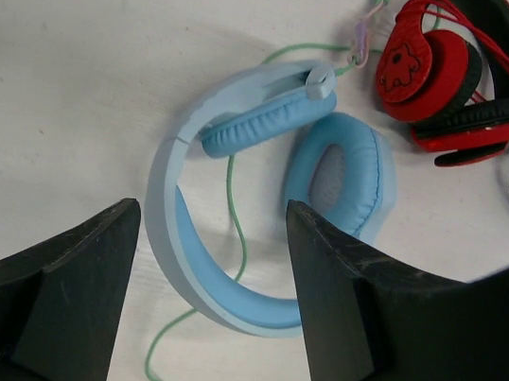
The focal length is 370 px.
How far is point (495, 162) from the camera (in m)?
0.432
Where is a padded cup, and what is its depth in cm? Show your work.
Position in the image: (291, 111)
Edge pixels: (202, 147), (334, 94)
Size in pixels = √((334 - 202)² + (147 - 94)²) = 142 px
Actual size ≈ 10.1 cm
Depth = focal length · actual size / size in pixels = 370 · 10.1 / 142 = 26.3 cm
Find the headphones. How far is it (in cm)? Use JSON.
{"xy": [428, 75], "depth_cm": 30.8}
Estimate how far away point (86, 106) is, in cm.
29.7
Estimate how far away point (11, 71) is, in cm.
27.9
